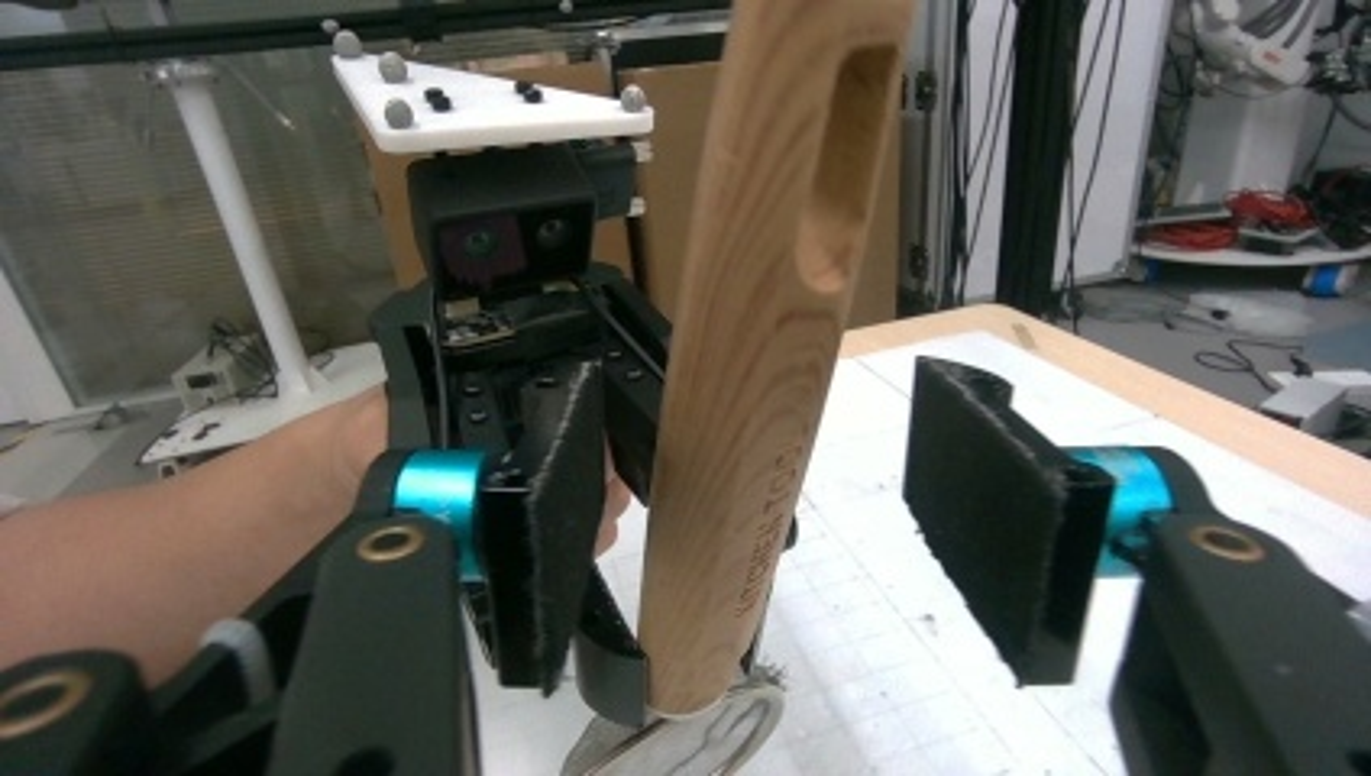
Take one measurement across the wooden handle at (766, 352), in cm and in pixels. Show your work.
True size ≈ 2.0 cm
Endpoints: (675, 332), (833, 367)
Size in pixels = √((833 − 675)² + (367 − 332)²) = 162 px
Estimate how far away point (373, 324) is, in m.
0.192
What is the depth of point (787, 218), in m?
0.078
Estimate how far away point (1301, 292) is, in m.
2.324
